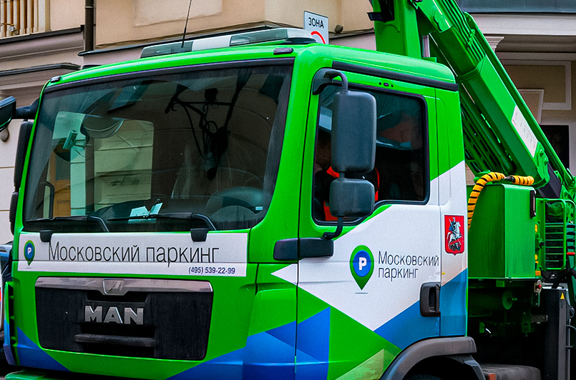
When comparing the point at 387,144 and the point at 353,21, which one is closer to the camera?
the point at 387,144

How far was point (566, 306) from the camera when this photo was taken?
8.08 meters

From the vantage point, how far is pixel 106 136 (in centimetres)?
717

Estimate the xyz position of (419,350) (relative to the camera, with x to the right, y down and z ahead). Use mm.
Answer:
(749, 915, 6986)

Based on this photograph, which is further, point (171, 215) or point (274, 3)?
point (274, 3)

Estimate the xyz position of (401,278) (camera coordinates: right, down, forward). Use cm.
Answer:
(64, 50, 696)

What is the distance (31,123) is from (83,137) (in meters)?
0.60

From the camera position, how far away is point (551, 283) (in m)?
8.18

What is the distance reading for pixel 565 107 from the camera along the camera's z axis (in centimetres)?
1472

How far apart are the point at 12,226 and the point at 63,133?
663mm

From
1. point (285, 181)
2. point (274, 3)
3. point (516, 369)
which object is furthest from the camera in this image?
point (274, 3)

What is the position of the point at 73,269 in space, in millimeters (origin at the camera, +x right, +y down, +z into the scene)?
(-1218, 457, 7148)

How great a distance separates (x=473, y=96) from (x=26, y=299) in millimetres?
3217

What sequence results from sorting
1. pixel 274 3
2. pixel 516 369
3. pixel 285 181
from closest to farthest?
pixel 285 181 < pixel 516 369 < pixel 274 3

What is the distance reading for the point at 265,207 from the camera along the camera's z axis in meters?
6.41

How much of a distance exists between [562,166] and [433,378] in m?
2.40

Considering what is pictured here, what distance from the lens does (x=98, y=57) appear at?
637 inches

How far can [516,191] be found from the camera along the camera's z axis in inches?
314

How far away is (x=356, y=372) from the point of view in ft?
21.8

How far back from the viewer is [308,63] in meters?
6.61

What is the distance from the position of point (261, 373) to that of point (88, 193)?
1580mm

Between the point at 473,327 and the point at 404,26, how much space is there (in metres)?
2.01

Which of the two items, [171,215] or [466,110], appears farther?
[466,110]
